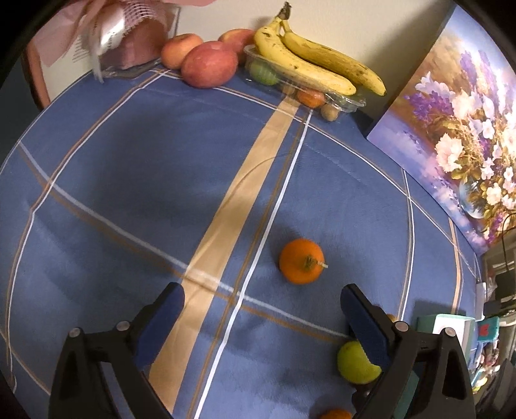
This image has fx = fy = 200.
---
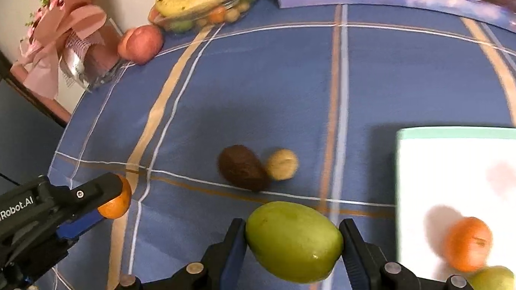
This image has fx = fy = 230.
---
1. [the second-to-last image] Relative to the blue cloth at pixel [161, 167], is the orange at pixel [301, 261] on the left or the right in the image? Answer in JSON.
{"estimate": "right"}
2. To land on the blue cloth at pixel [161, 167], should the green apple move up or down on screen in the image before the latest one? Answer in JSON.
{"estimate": "up"}
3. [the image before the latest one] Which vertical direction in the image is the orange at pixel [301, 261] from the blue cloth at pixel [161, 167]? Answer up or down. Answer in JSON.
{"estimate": "down"}
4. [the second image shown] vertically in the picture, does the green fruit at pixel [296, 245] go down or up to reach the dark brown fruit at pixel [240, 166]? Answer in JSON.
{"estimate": "up"}
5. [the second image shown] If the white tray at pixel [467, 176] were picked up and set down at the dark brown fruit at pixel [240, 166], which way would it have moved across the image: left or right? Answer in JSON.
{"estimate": "left"}
